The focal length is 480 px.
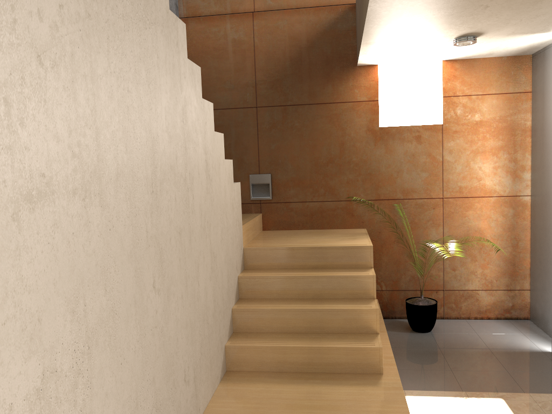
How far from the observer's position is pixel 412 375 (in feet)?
11.6

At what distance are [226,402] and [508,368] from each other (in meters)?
2.19

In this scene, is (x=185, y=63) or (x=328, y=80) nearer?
(x=185, y=63)

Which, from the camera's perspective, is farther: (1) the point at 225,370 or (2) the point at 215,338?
(1) the point at 225,370

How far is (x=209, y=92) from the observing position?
4.87 metres

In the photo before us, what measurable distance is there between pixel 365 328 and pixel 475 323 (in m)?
1.82

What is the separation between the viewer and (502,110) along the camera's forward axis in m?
4.52

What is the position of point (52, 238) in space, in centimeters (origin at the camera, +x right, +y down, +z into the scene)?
(-63, 9, 134)

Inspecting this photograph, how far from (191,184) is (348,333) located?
1607 millimetres

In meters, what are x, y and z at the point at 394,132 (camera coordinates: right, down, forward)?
(1.16, -0.73, 4.67)

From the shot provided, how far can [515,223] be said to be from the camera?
15.1 ft

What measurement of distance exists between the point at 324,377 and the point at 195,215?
1373 millimetres

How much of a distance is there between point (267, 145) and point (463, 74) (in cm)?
200

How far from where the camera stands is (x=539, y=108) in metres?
4.29

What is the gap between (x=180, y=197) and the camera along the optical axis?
2.43m

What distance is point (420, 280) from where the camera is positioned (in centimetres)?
476

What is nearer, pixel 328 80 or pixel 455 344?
pixel 455 344

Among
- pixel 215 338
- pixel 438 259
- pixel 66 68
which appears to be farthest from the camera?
pixel 438 259

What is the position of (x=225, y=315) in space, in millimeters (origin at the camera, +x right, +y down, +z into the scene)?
(-346, 743, 3286)

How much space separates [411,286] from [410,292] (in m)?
0.06

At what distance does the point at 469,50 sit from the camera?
13.8ft

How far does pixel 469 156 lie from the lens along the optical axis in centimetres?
460

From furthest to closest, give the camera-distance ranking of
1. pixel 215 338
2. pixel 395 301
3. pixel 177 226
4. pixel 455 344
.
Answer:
pixel 395 301 > pixel 455 344 > pixel 215 338 > pixel 177 226
